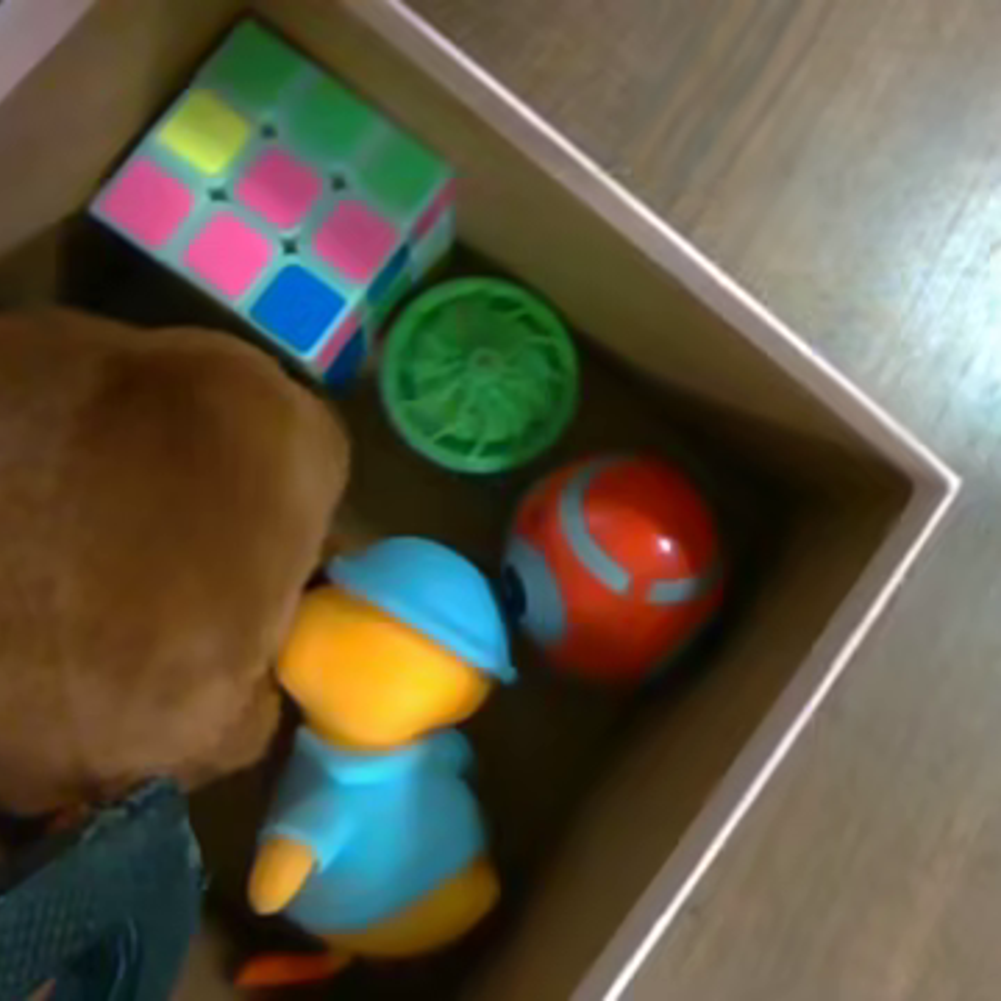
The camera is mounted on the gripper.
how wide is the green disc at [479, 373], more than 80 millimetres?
nope

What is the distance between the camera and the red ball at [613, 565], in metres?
roughly 0.229 metres

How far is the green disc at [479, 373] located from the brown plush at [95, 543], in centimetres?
roughly 9.9 centimetres

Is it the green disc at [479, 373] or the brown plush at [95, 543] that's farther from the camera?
the green disc

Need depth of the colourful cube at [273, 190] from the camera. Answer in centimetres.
roughly 20.3 centimetres

